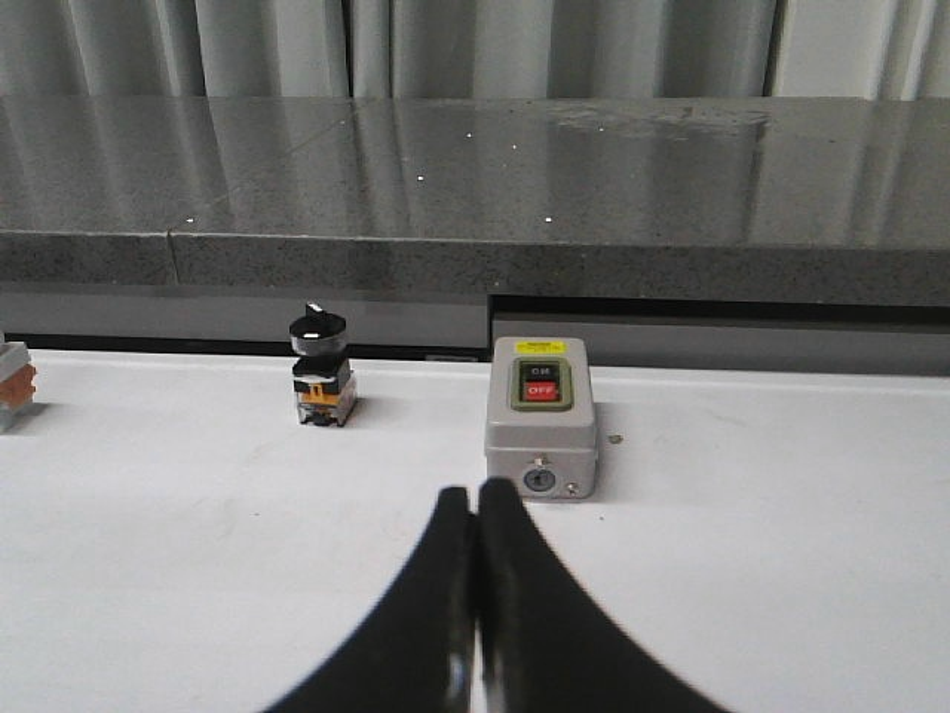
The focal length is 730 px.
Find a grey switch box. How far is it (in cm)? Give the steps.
Pixel: (539, 424)
Edges: (487, 418), (594, 418)
Apparent size = 594 - 487 = 107 px
True size: about 5.5 cm
Depth = focal length * true size / apparent size = 730 * 5.5 / 107 = 37.5 cm
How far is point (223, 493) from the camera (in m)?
0.406
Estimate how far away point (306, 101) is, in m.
1.035
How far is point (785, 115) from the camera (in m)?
0.880
